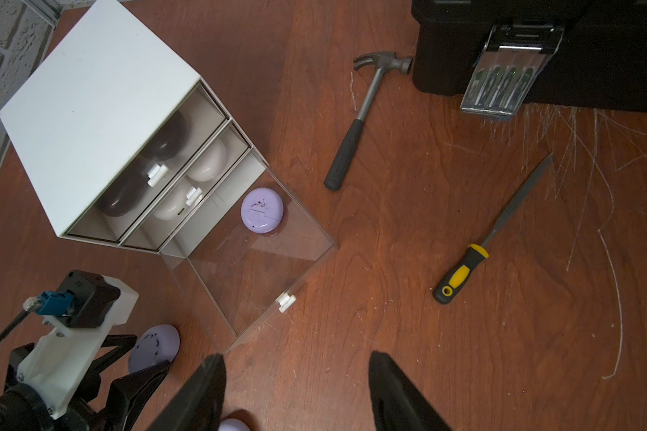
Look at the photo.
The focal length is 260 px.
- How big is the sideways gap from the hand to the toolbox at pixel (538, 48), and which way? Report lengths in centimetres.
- right 18cm
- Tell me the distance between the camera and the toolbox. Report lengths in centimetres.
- approximately 19cm
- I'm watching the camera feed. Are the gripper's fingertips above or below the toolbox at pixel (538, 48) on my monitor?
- below
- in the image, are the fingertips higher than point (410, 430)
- yes
